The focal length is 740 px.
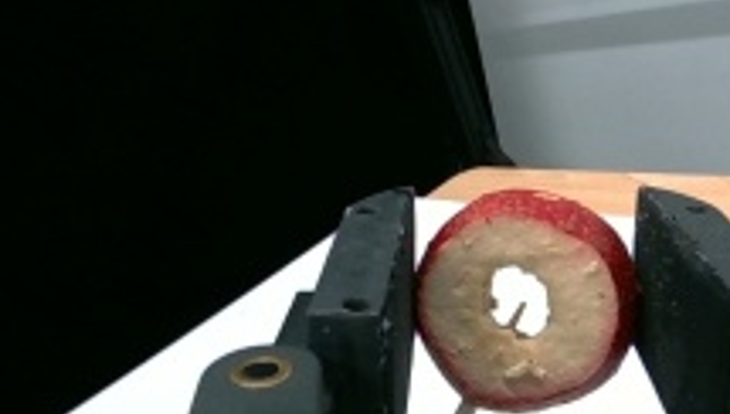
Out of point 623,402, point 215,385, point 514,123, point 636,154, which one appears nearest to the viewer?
point 215,385

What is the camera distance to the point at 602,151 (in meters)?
1.671

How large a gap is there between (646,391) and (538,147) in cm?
153.0

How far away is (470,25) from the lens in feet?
5.108

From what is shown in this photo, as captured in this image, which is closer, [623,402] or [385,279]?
[385,279]

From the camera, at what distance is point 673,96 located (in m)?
1.489

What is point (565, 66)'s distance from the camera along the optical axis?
165.4 cm

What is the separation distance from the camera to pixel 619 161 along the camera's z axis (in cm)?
164.7

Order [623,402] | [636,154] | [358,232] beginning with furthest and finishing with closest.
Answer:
[636,154] → [623,402] → [358,232]

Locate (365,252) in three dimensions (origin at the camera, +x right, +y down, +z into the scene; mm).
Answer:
(0, 5, 88)

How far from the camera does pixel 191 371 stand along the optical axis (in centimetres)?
51.6

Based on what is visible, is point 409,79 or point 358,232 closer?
point 358,232

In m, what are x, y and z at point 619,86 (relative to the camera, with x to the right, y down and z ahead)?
(0.563, -0.267, 1.572)

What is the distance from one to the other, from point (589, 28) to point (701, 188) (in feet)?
3.838

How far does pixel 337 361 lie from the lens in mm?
74

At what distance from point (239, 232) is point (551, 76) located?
0.794m

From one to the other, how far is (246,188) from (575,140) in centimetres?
77.3

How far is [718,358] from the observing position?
71mm

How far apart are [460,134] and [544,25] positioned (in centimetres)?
33.9

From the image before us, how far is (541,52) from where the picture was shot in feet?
5.536

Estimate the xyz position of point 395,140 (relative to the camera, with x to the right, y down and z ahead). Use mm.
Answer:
(73, -148, 1657)

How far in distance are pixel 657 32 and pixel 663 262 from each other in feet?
5.030
